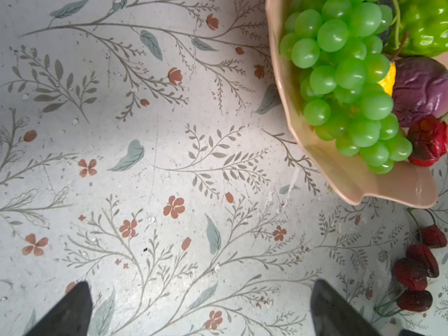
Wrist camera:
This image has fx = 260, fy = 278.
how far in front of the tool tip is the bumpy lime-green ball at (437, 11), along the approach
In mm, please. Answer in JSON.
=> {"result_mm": 160}
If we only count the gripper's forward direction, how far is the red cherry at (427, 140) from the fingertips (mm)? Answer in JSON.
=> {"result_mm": 113}
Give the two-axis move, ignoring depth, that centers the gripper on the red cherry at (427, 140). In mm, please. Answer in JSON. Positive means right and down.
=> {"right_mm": 172, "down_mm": -3}
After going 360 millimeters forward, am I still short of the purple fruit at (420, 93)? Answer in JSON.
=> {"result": false}
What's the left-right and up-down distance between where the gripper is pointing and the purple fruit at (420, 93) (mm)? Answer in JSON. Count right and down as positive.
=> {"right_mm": 184, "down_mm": -26}
